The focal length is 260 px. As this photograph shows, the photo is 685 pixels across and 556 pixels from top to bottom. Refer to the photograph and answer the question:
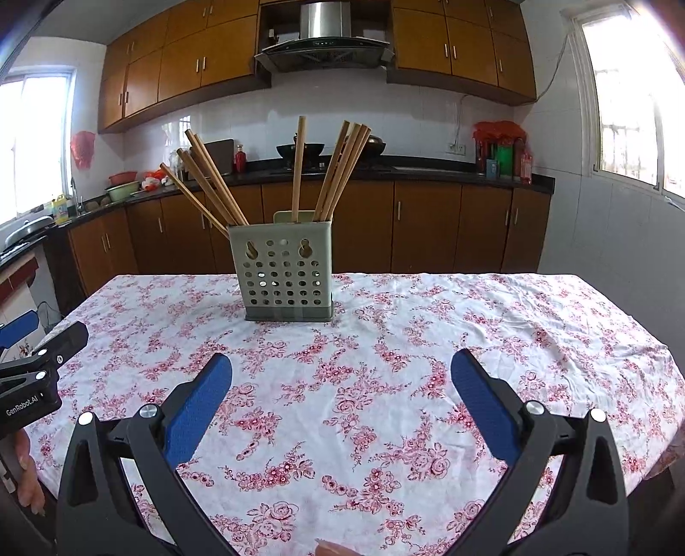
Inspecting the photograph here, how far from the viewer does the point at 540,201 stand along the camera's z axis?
1.35m

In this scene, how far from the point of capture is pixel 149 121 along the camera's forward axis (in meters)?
1.62

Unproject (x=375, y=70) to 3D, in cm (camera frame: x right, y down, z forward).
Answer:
(24.7, -154.5, 151.2)

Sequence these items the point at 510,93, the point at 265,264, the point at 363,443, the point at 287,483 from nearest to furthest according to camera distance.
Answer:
the point at 287,483 < the point at 363,443 < the point at 265,264 < the point at 510,93

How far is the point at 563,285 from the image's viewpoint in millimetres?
448

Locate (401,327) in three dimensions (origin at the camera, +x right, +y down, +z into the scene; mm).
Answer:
(81, 67, 351)

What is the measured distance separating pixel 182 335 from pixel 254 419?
18.6cm

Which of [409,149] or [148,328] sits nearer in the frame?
[148,328]

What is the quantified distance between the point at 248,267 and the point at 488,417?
31.3cm

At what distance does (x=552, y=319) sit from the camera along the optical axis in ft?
1.11

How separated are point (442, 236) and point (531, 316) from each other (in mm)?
1225

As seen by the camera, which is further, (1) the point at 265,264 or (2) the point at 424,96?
(2) the point at 424,96

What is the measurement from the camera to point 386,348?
0.31m

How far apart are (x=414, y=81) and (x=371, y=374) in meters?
1.98

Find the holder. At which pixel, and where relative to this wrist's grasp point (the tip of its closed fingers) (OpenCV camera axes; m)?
[284,274], offset (-0.074, -0.041, 0.203)

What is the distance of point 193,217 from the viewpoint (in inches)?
56.86

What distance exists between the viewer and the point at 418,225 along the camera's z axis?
57.72 inches

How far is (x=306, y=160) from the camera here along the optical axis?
1.52 m
